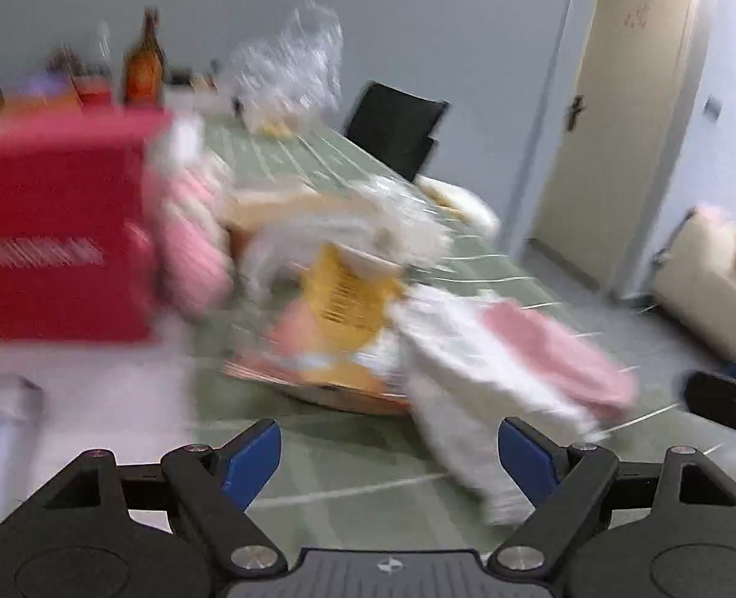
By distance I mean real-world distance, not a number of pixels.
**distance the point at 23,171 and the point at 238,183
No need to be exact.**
37 centimetres

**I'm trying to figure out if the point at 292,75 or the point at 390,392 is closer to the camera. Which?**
the point at 390,392

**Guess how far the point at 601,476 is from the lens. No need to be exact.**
8 centimetres

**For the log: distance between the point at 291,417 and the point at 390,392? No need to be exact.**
5 centimetres

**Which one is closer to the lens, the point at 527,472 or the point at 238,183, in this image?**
the point at 527,472

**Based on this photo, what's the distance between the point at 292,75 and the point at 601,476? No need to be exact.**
88 centimetres

